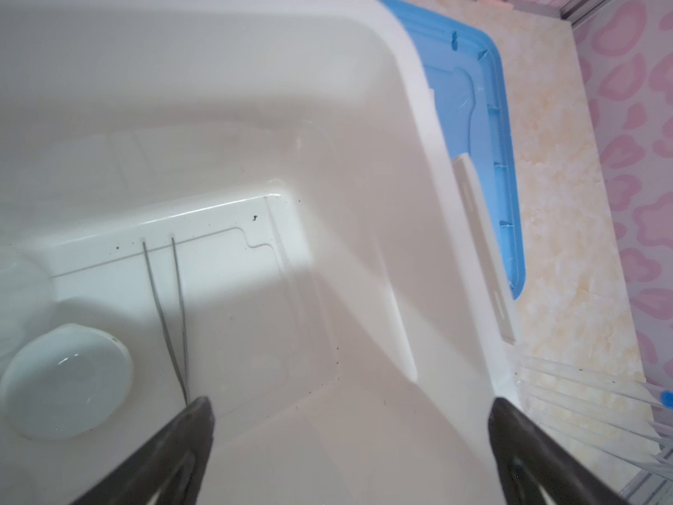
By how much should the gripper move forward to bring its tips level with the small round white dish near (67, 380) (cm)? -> It's 7.4 cm.
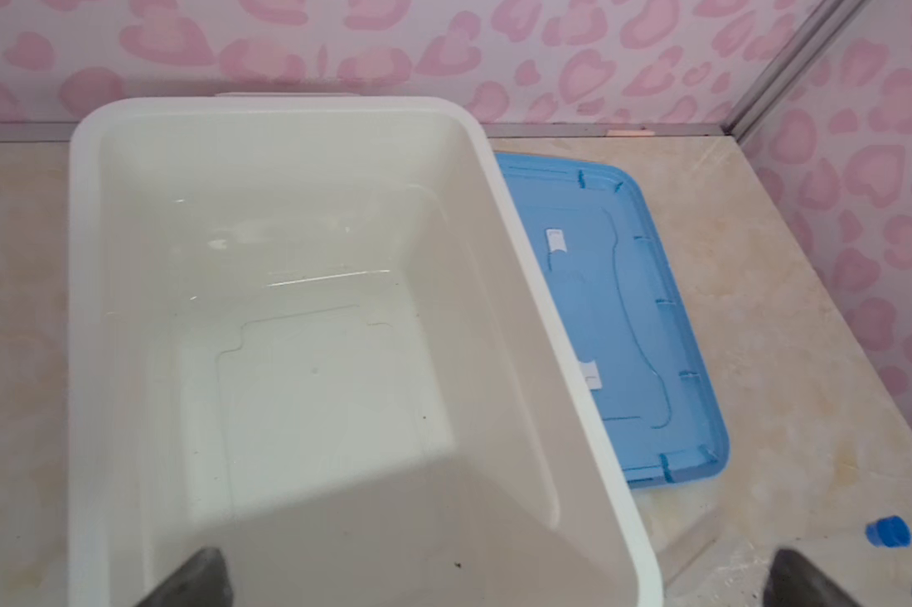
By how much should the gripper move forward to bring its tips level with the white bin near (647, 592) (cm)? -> It's 10.8 cm.
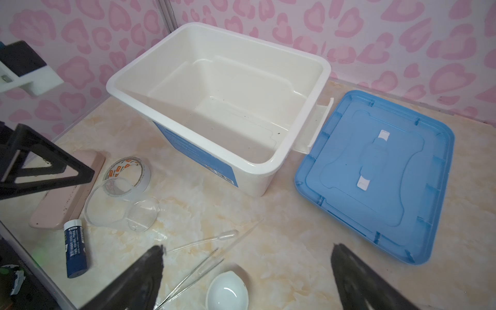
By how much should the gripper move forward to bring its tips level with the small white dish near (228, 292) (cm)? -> It's 9.4 cm.
